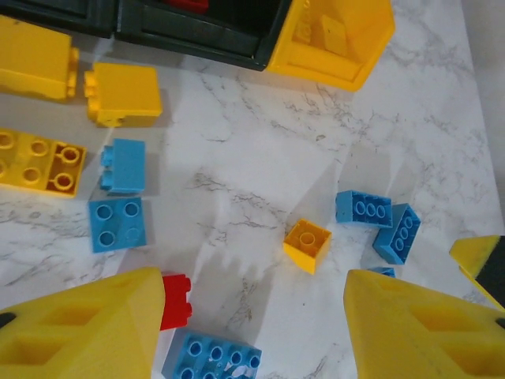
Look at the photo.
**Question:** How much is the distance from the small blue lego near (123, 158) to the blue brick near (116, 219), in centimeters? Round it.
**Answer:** ~4 centimeters

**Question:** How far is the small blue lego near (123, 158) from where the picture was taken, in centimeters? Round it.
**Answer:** ~19 centimeters

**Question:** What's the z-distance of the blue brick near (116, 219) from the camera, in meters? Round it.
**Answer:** ~0.19 meters

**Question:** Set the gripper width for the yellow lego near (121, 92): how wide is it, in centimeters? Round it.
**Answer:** ~5 centimeters

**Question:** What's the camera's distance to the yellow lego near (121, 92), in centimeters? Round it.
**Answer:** ~19 centimeters

